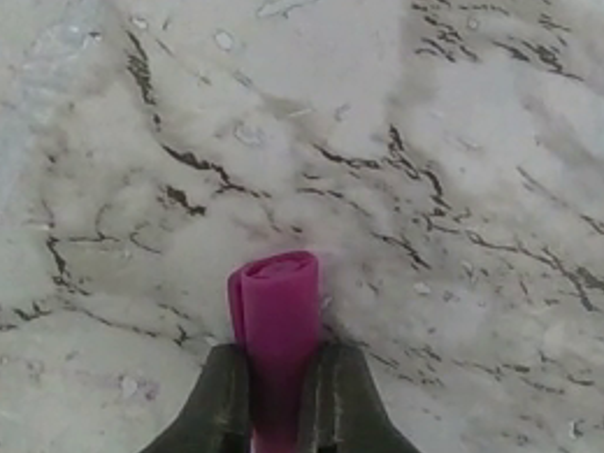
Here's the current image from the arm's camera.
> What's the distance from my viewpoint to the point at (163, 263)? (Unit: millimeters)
about 145 mm
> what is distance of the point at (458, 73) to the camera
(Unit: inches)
about 5.1 in
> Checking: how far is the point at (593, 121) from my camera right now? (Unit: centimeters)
about 13.3 cm
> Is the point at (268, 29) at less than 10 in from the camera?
yes
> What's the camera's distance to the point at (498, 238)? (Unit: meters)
about 0.141 m
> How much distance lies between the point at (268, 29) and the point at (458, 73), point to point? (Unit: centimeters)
about 2.8 cm
